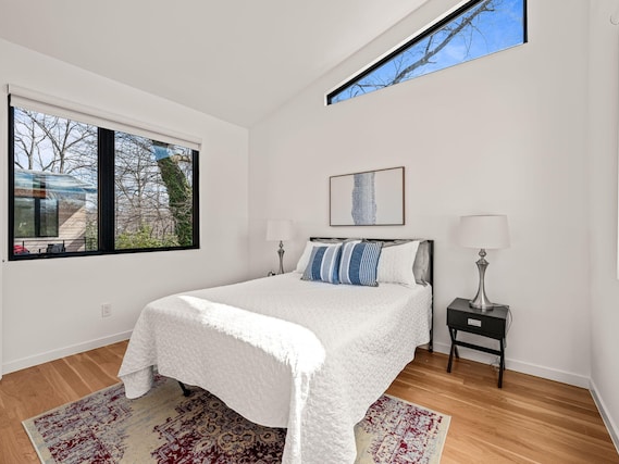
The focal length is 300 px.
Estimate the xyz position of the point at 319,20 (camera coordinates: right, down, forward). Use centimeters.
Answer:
(9, -195, 278)

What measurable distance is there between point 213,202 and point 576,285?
369 centimetres

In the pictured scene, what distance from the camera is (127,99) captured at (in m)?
3.05

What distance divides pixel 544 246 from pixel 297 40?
9.31 feet

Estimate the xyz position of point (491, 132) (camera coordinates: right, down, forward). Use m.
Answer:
(1.50, -0.83, 2.52)

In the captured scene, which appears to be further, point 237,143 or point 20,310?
point 237,143

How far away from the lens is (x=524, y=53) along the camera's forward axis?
94.1 inches

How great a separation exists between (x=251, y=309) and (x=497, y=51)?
9.29 feet

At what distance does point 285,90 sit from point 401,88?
144 cm

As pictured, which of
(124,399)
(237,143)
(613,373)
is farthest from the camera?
(237,143)

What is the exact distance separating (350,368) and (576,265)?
1969 mm

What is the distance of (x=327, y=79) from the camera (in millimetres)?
3579

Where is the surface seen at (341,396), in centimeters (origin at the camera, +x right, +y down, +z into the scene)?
(13, 68, 124)

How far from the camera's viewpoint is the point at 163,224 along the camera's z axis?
11.5ft

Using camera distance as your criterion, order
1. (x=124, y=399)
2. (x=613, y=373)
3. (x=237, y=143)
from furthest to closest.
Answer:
(x=237, y=143) > (x=124, y=399) > (x=613, y=373)

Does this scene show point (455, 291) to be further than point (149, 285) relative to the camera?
No

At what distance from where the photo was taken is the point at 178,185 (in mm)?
3646

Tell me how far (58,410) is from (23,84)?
249 centimetres

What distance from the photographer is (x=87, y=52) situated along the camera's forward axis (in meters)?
2.57

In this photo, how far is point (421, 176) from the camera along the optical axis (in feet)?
9.45

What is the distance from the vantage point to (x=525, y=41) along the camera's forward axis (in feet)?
7.89

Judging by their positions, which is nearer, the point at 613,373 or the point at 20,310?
the point at 613,373

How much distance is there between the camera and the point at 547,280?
2.32 metres
